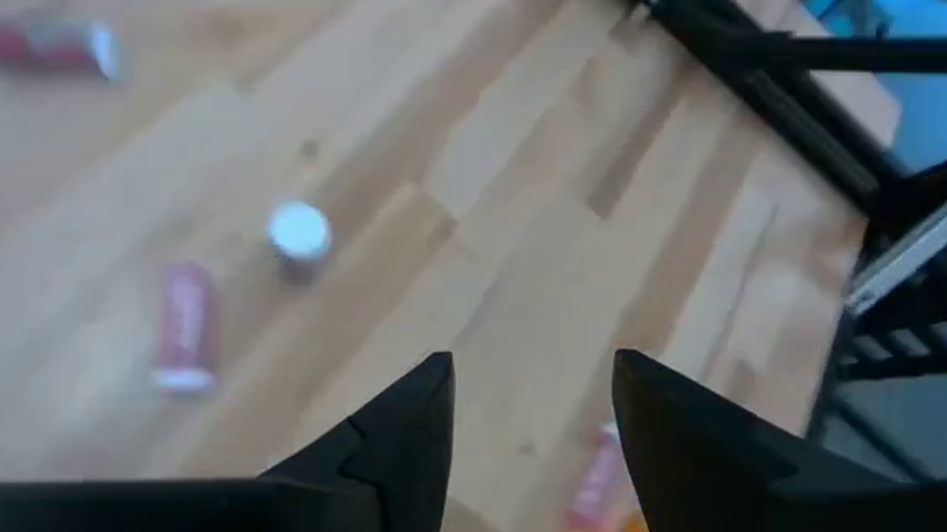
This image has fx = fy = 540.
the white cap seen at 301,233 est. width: 2.8 centimeters.
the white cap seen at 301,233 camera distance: 25.9 centimeters.
